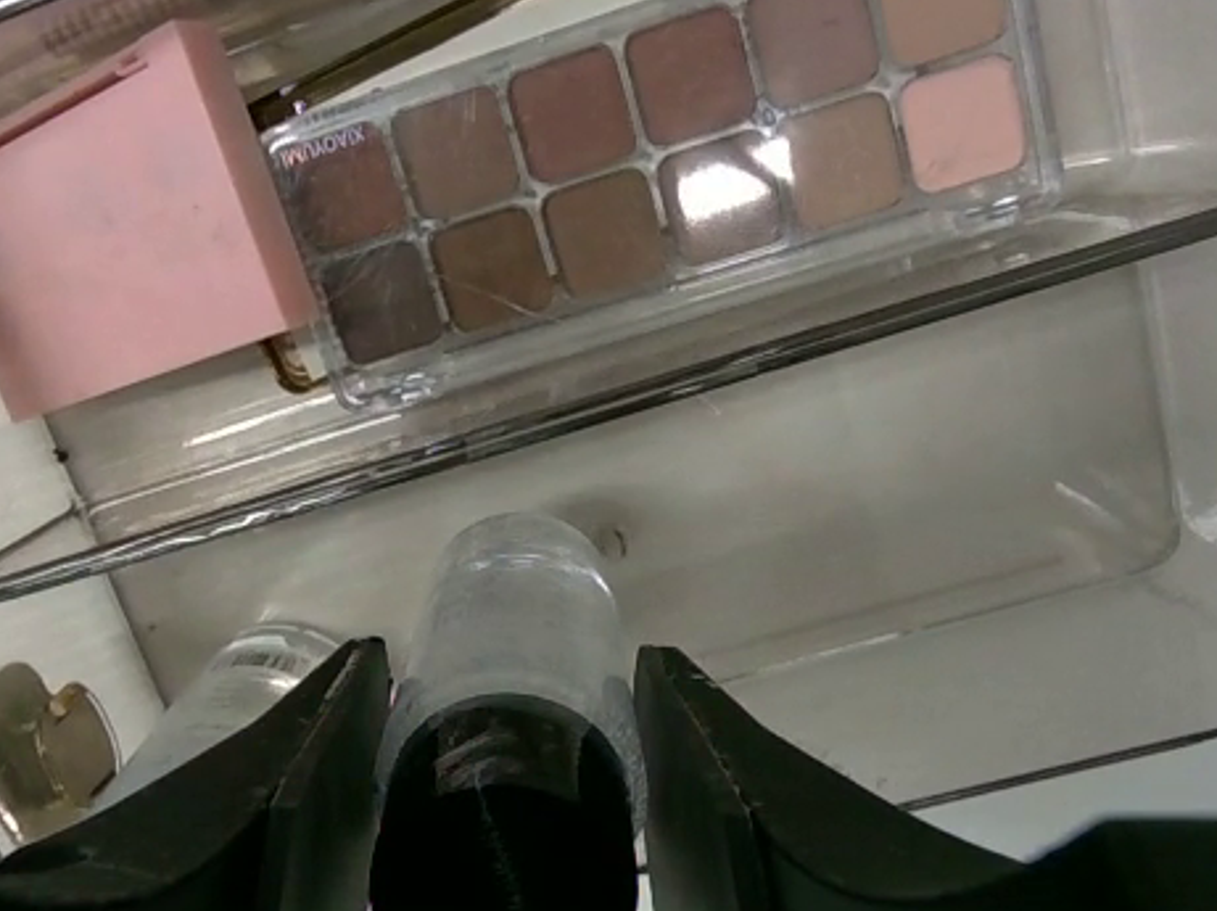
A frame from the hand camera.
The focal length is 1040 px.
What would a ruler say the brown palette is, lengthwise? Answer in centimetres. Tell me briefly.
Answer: I'd say 12.5 centimeters.
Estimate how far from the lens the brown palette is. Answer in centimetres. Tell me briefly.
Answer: About 17.7 centimeters from the camera.
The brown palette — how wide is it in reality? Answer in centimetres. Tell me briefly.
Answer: Just about 4.5 centimeters.
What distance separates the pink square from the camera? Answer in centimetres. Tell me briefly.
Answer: 17.8 centimeters from the camera.
